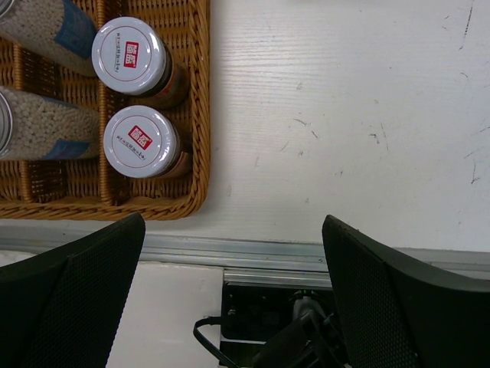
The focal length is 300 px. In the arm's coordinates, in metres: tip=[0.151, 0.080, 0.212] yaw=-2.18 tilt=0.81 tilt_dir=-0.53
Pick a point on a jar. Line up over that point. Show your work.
Jar: at (133, 61)
Spot straight below the gripper: (253, 188)
Error right in the picture: about -0.096 m
Error up in the picture: about 0.113 m
Picture right, in the arm's axes = (cos(yaw), sin(yaw)) = (cos(-2.18), sin(-2.18)) = (-0.572, -0.820)
Picture up, in the arm's axes = (-sin(yaw), cos(yaw)) = (0.820, -0.572)
Move = error right * picture right + error up * picture up = -0.096 * (-0.572, -0.820) + 0.113 * (0.820, -0.572) = (0.148, 0.014) m
New position = tip + move = (0.151, 0.080) + (0.148, 0.014) = (0.299, 0.094) m
Length of the move = sqrt(0.148^2 + 0.014^2) = 0.149 m
Lined up before moving (within 0.02 m)? 0.149 >= 0.02, so no
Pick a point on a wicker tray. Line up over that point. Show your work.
Wicker tray: at (77, 189)
Spot straight below the gripper: (253, 188)
Error right in the picture: about -0.213 m
Error up in the picture: about -0.005 m
Picture right, in the arm's axes = (cos(yaw), sin(yaw)) = (cos(-2.18), sin(-2.18)) = (-0.572, -0.820)
Picture up, in the arm's axes = (-sin(yaw), cos(yaw)) = (0.820, -0.572)
Move = error right * picture right + error up * picture up = -0.213 * (-0.572, -0.820) + (-0.005) * (0.820, -0.572) = (0.118, 0.178) m
New position = tip + move = (0.151, 0.080) + (0.118, 0.178) = (0.269, 0.258) m
Length of the move = sqrt(0.118^2 + 0.178^2) = 0.214 m
Lined up before moving (within 0.02 m)? 0.214 >= 0.02, so no
